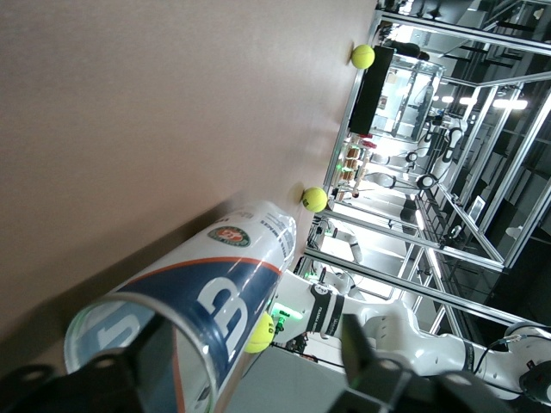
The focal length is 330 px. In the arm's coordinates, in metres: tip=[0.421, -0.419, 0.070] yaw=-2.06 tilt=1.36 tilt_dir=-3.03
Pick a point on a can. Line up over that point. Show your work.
Can: pixel (213, 286)
Where the gripper would land: (231, 326)
Error right in the picture ≈ 0.014 m, ignoring height (the point only appears left of the landing spot because of the viewpoint)
Error up in the picture ≈ 0.008 m
Picture right, in the arm's axes = (cos(yaw), sin(yaw)) = (cos(-2.06), sin(-2.06)) = (-0.470, -0.883)
Picture up, in the arm's axes = (-sin(yaw), cos(yaw)) = (0.883, -0.470)
Move = error right × picture right + error up × picture up = 0.014 × (-0.470, -0.883) + 0.008 × (0.883, -0.470) = (0.000, -0.016) m
New position = tip + move = (0.421, -0.419) + (0.000, -0.016) = (0.421, -0.435) m
Length of the move = √(0.000² + (-0.016)²) = 0.016 m
Lined up before moving (within 0.02 m)? 0.016 < 0.02, so yes
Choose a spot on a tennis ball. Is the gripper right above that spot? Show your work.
Tennis ball: pixel (263, 335)
Where the gripper would land: (231, 326)
Error right in the picture ≈ 0.054 m
Error up in the picture ≈ -0.343 m
Picture right, in the arm's axes = (cos(yaw), sin(yaw)) = (cos(-2.06), sin(-2.06)) = (-0.470, -0.883)
Picture up, in the arm's axes = (-sin(yaw), cos(yaw)) = (0.883, -0.470)
Move = error right × picture right + error up × picture up = 0.054 × (-0.470, -0.883) + (-0.343) × (0.883, -0.470) = (-0.328, 0.114) m
New position = tip + move = (0.421, -0.419) + (-0.328, 0.114) = (0.093, -0.305) m
Length of the move = √((-0.328)² + 0.114²) = 0.347 m
Lined up (within 0.02 m)? 0.347 ≥ 0.02, so no
